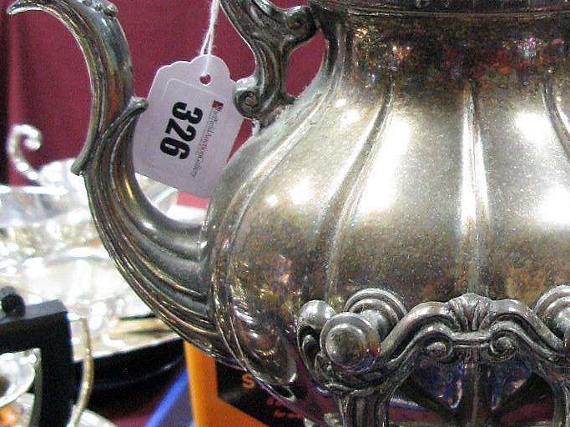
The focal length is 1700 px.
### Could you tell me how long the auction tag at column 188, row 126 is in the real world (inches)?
~2.0 inches

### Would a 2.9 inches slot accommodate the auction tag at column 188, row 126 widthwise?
yes

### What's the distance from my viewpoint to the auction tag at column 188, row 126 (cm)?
~62.8 centimetres

